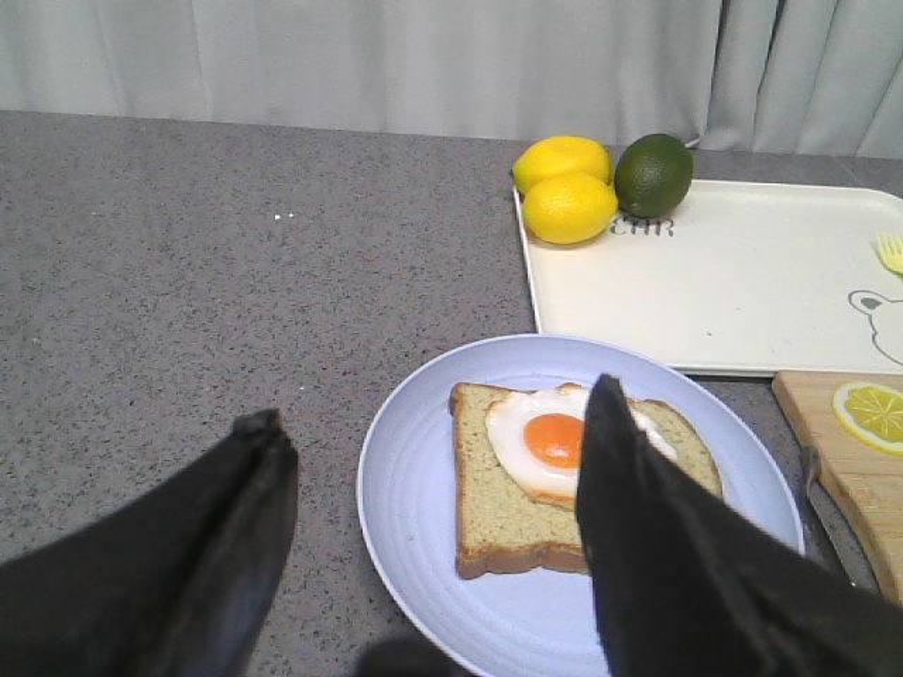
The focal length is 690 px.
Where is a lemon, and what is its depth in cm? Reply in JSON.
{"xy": [569, 208], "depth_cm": 55.5}
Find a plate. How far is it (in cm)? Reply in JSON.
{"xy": [515, 624], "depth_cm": 32.5}
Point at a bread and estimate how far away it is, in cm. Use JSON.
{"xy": [505, 532], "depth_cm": 33.9}
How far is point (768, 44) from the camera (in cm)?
69.5
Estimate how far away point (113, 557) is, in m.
0.07
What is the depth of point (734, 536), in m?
0.08
